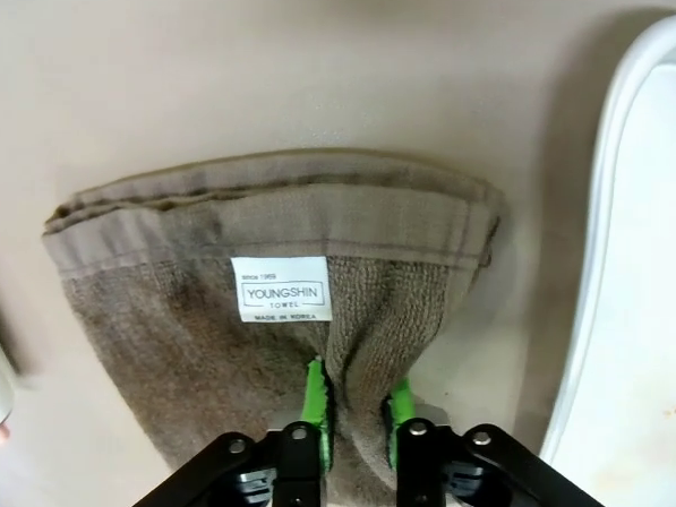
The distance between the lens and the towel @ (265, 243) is 4.8 in.
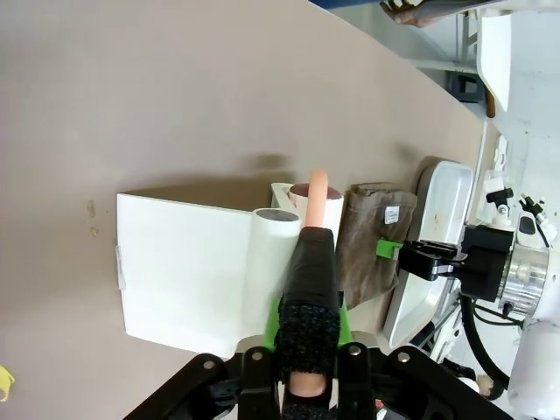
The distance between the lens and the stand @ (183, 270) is 7.1 in.
